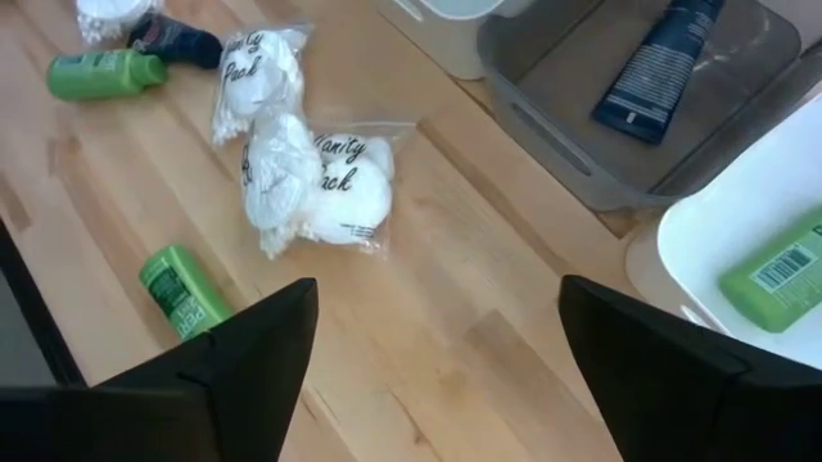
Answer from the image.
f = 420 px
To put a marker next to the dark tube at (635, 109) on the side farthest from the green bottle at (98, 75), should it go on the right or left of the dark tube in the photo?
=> Right
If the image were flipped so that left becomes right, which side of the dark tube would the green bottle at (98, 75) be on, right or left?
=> Right
